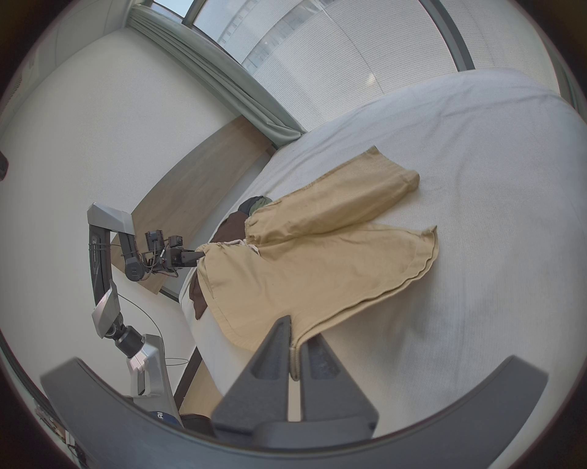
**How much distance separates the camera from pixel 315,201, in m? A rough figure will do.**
0.39

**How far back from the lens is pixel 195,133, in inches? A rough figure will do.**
38

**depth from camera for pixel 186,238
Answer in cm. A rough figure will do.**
87

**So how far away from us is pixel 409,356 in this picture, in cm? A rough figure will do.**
11

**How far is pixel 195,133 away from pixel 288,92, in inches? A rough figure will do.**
32

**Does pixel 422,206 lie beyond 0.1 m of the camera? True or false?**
True.

